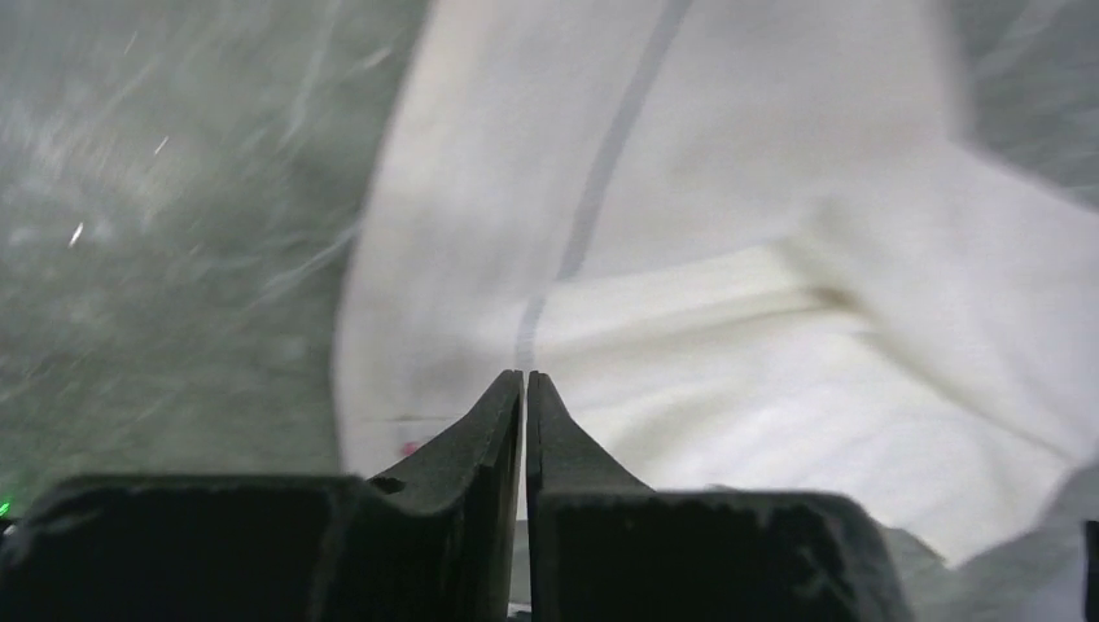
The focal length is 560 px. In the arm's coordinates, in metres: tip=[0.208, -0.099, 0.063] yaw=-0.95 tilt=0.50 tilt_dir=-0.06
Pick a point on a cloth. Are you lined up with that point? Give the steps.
Cloth: pixel (696, 219)
Where the gripper would land: (474, 279)
Error right in the picture: about 0.088 m
Error up in the picture: about 0.015 m
Picture right, in the arm's axes = (cos(yaw), sin(yaw)) = (cos(-0.95), sin(-0.95)) = (0.582, -0.813)
Picture up, in the arm's axes = (-sin(yaw), cos(yaw)) = (0.813, 0.582)
Move = error right * picture right + error up * picture up = 0.088 * (0.582, -0.813) + 0.015 * (0.813, 0.582) = (0.063, -0.063) m
Target = tip + move = (0.208, -0.099) + (0.063, -0.063) = (0.271, -0.162) m
Length of the move = sqrt(0.063^2 + (-0.063)^2) = 0.089 m
Lined up (within 0.02 m)? 0.089 >= 0.02, so no
